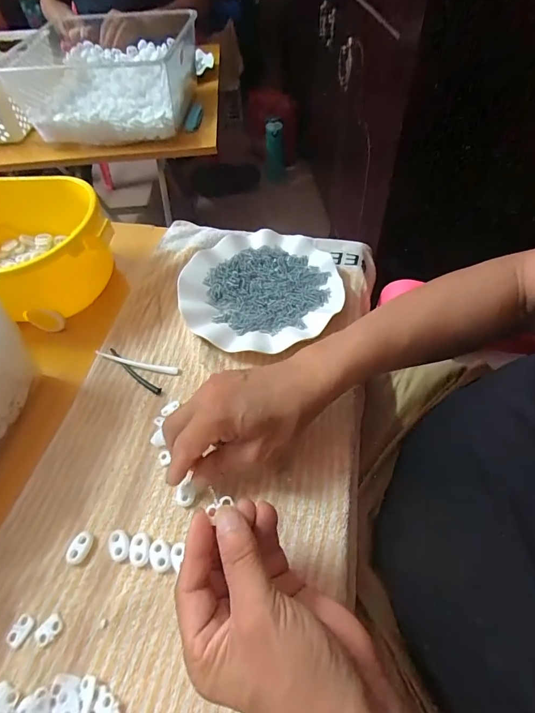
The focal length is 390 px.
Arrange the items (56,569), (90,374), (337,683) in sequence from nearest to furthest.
1. (337,683)
2. (56,569)
3. (90,374)

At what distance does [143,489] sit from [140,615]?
0.287 ft

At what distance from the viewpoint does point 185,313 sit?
418 mm

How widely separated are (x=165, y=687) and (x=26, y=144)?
892mm

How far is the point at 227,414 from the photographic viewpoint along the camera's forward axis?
0.283m

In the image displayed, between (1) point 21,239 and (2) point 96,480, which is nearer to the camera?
(2) point 96,480

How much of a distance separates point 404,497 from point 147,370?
0.914 feet

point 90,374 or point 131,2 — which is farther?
point 131,2

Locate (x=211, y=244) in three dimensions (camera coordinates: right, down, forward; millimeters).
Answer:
(-75, -153, 501)

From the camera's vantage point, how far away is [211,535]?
252 mm

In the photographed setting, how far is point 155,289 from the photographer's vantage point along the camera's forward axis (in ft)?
1.548

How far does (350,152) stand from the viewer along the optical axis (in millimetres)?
1338

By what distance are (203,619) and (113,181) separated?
1627 millimetres

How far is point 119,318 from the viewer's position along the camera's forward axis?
17.68 inches

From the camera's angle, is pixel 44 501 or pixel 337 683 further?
pixel 44 501

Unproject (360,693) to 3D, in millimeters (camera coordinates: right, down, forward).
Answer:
(44, 160, 204)

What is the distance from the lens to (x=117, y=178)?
1.479 meters

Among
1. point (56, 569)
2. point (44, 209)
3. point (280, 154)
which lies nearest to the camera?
point (56, 569)

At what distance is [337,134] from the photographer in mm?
1309

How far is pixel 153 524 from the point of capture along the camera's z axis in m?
0.329

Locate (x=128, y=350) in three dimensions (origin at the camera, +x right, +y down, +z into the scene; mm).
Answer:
(-154, -10, 424)

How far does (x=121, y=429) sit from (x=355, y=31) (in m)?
0.939

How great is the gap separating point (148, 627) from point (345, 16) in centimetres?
104.9
